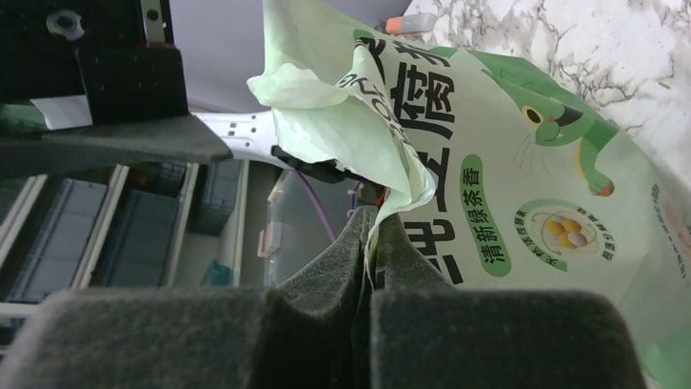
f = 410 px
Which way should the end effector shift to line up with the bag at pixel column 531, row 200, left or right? right
